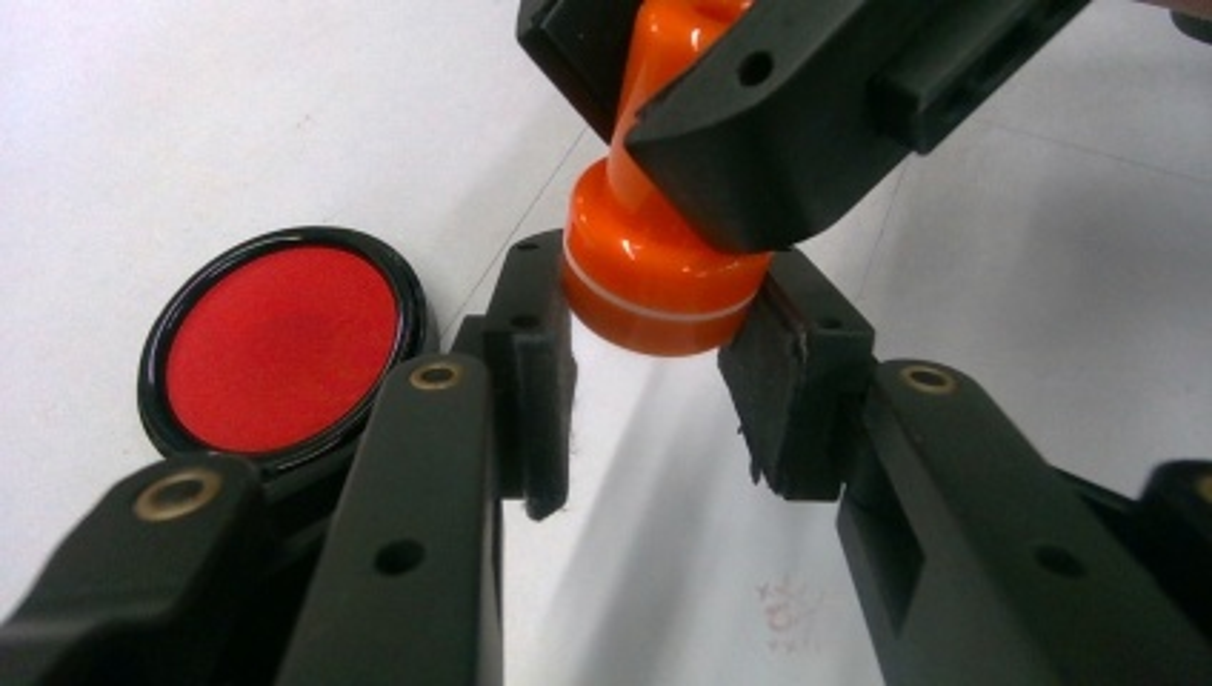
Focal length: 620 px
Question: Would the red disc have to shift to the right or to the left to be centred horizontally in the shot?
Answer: right

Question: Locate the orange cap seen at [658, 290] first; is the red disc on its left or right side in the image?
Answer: left

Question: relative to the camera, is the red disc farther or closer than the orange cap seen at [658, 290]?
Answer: farther

